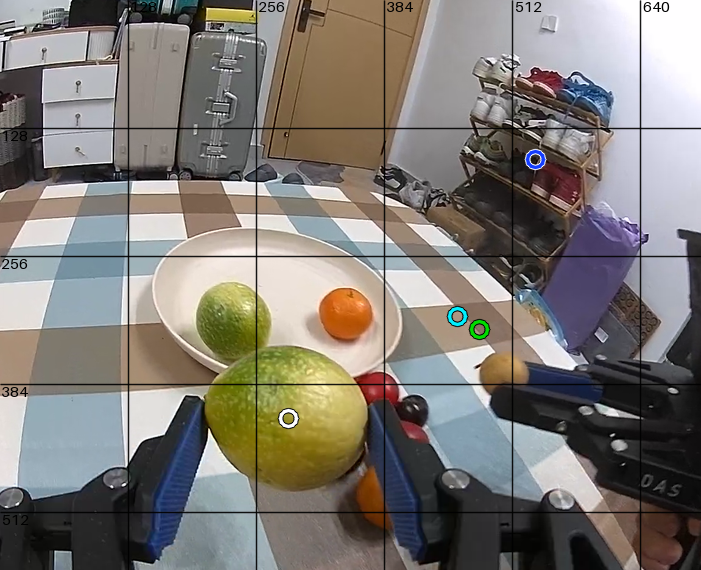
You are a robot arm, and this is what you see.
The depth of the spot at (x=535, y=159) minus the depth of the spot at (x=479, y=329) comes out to 133.3 cm.
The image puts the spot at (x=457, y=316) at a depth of 45.7 cm.
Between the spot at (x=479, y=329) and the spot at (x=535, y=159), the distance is 174.6 cm.
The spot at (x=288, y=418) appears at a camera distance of 9.8 cm.
